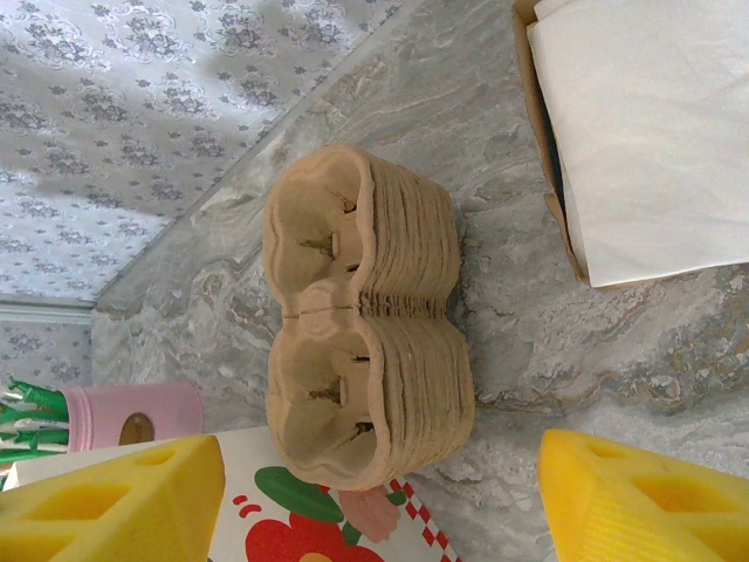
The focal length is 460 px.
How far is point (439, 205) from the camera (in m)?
0.331
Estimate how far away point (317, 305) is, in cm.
28.9
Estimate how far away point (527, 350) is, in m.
0.339
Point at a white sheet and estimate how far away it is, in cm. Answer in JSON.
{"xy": [644, 79], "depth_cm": 27.1}
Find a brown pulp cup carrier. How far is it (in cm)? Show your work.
Pixel: (370, 398)
Edge pixels: (364, 151), (372, 486)
Span in the image = sqrt((372 - 364)**2 + (486 - 151)**2) = 335 px
True span ~ 19.6 cm
Distance from the camera = focal length * true span / span in the image = 460 * 19.6 / 335 = 26.9 cm
